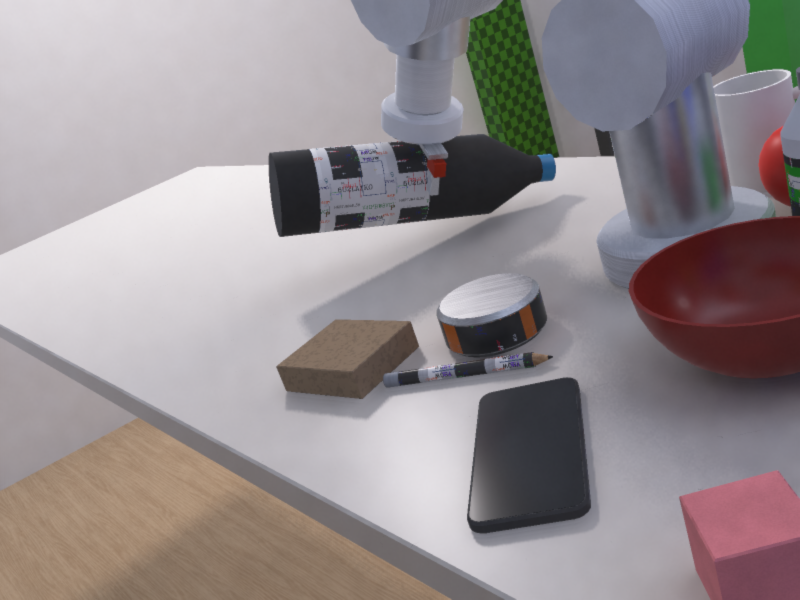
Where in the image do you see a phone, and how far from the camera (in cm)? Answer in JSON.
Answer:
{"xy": [529, 458], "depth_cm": 51.1}

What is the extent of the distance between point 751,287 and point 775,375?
106mm

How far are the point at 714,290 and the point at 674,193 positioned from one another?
9.5 centimetres

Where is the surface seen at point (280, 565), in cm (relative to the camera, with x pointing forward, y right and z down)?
(196.0, -27.4, 60.8)

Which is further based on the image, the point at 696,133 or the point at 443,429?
the point at 696,133

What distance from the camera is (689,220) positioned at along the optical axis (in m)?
0.663

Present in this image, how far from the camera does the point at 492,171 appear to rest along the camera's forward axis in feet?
2.959

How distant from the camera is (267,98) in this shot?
301.5 centimetres

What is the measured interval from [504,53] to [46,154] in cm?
176.6

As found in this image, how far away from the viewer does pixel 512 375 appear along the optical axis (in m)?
0.626

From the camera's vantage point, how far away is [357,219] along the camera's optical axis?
2.910 feet

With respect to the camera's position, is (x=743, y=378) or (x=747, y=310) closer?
(x=743, y=378)

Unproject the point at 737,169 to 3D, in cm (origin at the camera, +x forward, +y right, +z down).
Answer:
(79.5, 31.4, -12.1)

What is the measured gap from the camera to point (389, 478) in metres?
0.554

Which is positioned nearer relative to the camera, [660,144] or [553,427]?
[553,427]

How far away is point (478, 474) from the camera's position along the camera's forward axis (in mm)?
513

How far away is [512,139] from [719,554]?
3245 millimetres

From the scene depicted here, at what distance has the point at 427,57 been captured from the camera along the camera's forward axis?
0.803 meters

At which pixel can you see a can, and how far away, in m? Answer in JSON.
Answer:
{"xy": [492, 315], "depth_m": 0.649}
